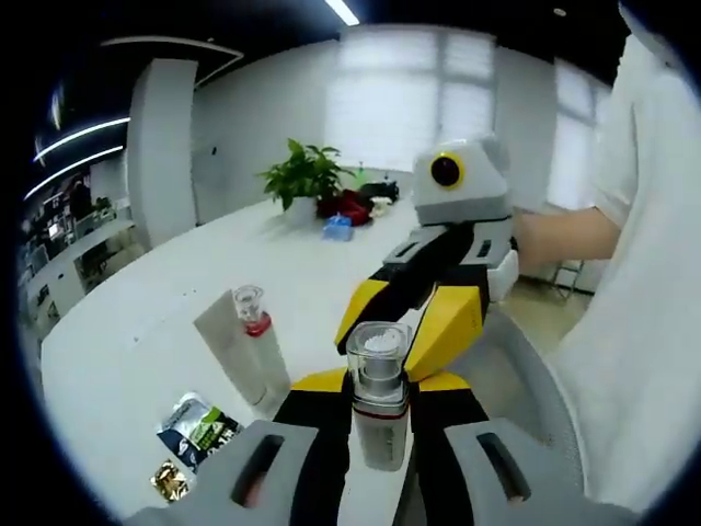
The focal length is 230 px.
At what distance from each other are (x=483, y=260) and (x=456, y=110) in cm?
227.1

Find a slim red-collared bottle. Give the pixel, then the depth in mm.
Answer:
(253, 316), 243 mm

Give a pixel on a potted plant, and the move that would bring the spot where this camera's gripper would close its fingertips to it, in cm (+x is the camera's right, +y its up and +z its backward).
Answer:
(307, 180), offset (-25.4, 39.9, -70.6)

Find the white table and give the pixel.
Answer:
(121, 329)

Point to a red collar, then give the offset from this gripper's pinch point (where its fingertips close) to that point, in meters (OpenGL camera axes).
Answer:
(380, 414), offset (0.006, -0.017, 0.032)

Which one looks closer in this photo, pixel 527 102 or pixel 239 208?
pixel 527 102

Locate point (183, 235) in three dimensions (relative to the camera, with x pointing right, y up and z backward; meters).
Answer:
(-0.935, 0.172, -0.849)

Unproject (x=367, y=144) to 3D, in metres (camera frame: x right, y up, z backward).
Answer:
(-0.056, 1.219, -2.018)

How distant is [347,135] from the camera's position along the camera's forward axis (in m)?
2.01

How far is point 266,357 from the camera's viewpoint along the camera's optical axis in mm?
262

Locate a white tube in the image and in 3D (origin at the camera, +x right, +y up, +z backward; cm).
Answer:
(232,356), at (-15.1, -9.3, -20.4)

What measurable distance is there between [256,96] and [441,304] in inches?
121.20

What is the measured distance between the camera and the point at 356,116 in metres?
1.91

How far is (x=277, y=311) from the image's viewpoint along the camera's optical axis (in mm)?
466

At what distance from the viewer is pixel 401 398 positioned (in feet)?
0.30

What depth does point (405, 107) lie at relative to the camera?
1785 mm

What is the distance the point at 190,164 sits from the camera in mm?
1986

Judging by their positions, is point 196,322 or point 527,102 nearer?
point 196,322

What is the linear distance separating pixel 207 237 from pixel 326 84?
6.598 feet

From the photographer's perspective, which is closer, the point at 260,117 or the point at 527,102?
the point at 527,102

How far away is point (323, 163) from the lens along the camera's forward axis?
2.930ft

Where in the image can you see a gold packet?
(164, 476)

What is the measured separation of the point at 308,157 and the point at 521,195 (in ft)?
6.50
